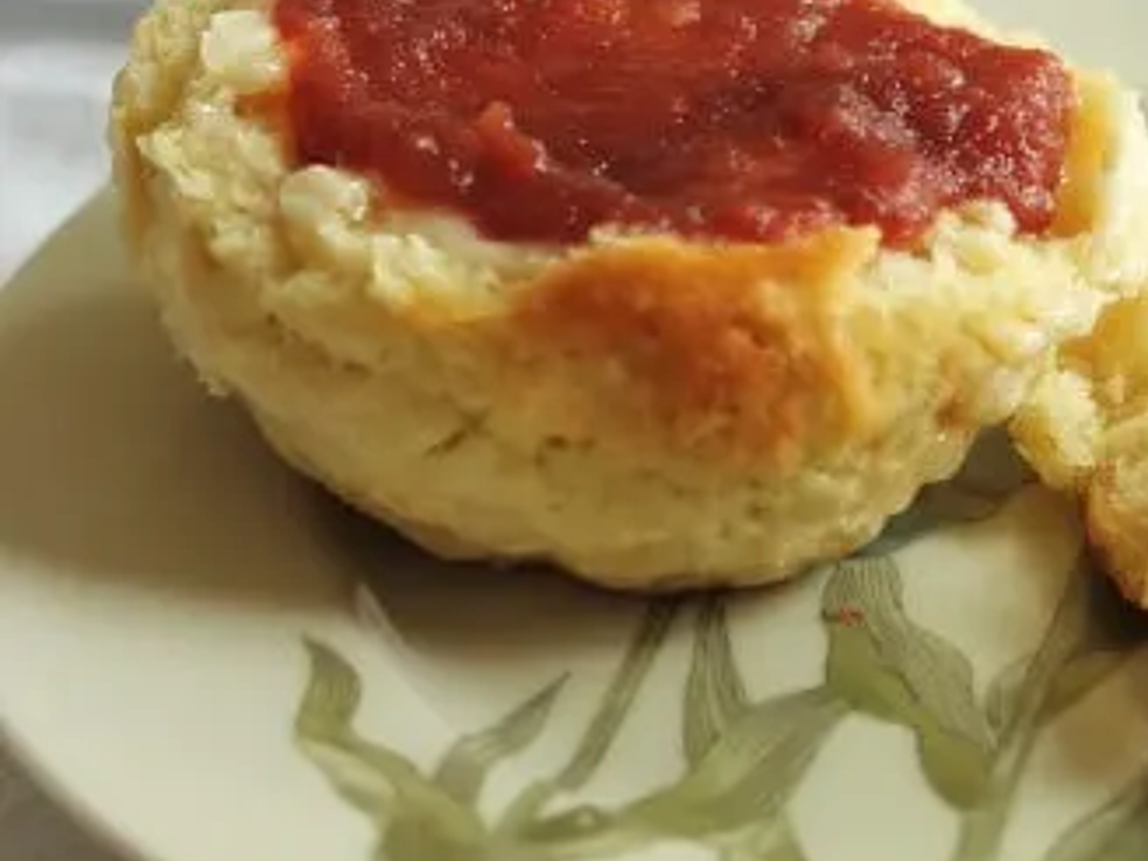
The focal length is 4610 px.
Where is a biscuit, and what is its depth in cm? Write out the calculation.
Pixel: (596, 327)
Edge pixels: (134, 253), (1037, 369)
Span in pixels = sqrt((1037 - 134)^2 + (369 - 253)^2) = 910 px
True span: about 7.2 cm
Depth = focal length * true span / span in pixels = 4610 * 7.2 / 910 = 36.5 cm
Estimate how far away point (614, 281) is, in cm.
35.6
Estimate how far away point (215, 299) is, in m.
0.370
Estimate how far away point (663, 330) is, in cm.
35.5
